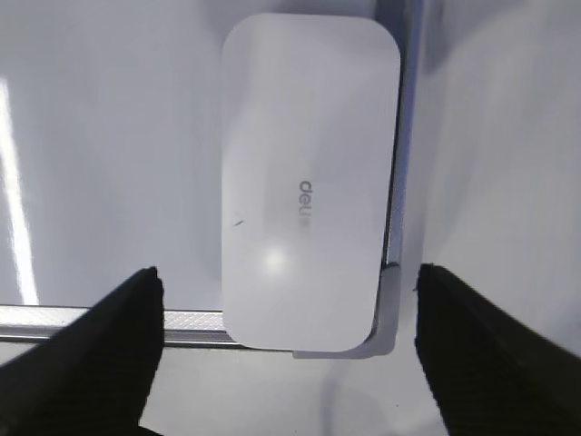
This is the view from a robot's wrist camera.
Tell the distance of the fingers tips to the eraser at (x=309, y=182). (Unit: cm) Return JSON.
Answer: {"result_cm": 5.0}
